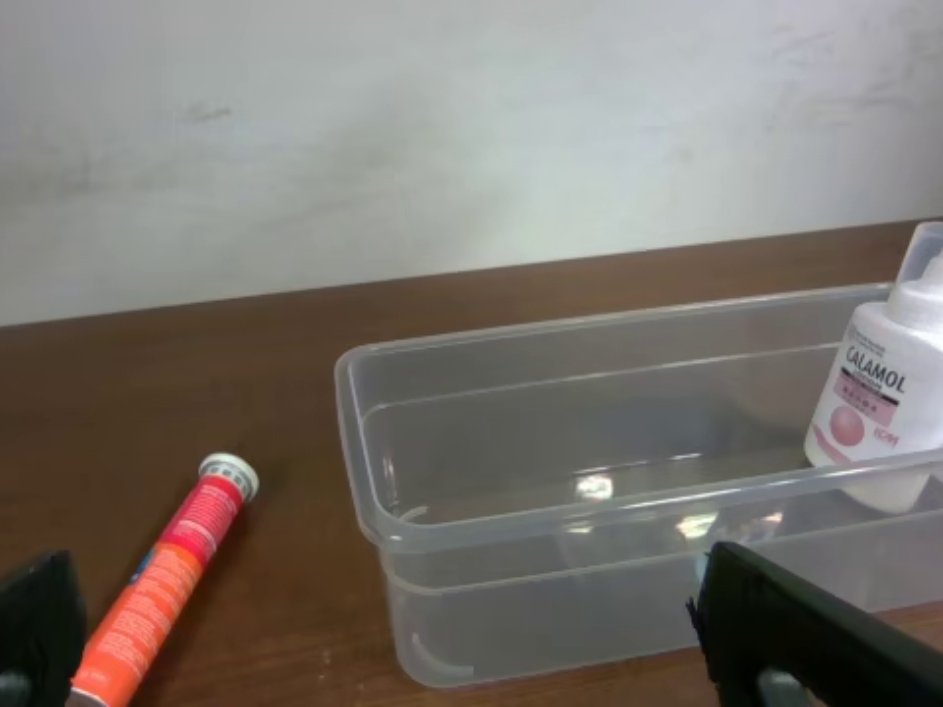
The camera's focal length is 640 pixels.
[request] From the camera's view, is it false that the white bottle near [908, 366] is to the right of the gripper?
[reply] no
[request] If the white bottle near [908, 366] were slid sideways to the farther side edge of the photo, which edge would it reach, right or left?
[reply] left
